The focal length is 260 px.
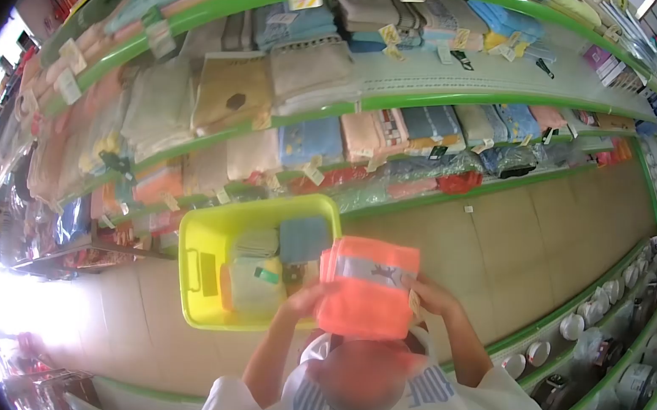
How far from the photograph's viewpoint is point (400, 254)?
19.54 inches

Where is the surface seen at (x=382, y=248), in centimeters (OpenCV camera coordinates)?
(10.6, 8.5, 49.5)

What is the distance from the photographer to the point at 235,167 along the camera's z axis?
31.01 inches

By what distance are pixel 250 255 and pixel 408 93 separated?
27.97 inches

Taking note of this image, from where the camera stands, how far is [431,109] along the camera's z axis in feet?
2.503

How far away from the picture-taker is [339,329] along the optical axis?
448 mm

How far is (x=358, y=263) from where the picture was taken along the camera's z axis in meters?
0.488

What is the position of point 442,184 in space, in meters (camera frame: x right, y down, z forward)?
(0.615, -0.116, 1.308)

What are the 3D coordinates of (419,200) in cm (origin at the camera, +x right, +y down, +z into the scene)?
(52.8, -2.8, 143.4)

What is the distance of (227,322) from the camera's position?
34.55 inches

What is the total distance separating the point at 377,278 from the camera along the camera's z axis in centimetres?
46.8

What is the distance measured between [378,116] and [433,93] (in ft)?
0.726

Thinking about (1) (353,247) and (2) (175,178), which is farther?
(2) (175,178)

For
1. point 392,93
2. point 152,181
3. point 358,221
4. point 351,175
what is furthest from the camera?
point 358,221

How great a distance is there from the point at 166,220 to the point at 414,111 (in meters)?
1.189

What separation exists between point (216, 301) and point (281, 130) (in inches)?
26.93

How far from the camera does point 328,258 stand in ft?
1.716

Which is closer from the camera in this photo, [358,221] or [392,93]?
[392,93]

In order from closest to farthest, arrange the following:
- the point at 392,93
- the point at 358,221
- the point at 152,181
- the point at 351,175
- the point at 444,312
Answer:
the point at 444,312 → the point at 392,93 → the point at 152,181 → the point at 351,175 → the point at 358,221

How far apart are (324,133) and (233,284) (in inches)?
23.21

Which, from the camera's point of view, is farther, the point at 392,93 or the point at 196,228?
the point at 196,228

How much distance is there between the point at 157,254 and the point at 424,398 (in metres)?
1.763

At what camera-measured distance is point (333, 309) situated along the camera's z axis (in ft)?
1.494
